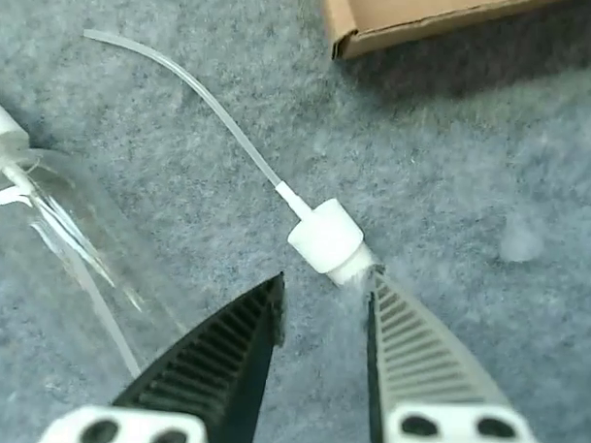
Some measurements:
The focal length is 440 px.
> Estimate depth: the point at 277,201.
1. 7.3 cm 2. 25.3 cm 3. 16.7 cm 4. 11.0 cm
3. 16.7 cm
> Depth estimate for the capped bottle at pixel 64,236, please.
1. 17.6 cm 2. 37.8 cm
1. 17.6 cm
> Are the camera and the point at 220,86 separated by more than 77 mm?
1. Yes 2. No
1. Yes
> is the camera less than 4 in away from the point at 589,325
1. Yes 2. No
2. No
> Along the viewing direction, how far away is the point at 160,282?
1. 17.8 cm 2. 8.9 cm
1. 17.8 cm
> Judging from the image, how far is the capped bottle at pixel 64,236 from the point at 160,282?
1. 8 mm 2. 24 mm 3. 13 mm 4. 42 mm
4. 42 mm
